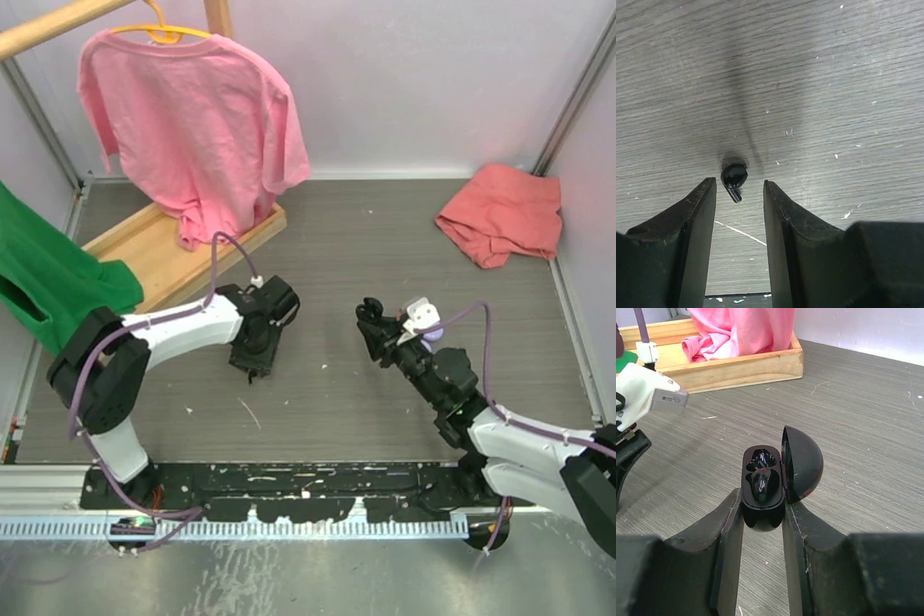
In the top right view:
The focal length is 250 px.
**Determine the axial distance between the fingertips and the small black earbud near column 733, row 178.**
0.6 cm

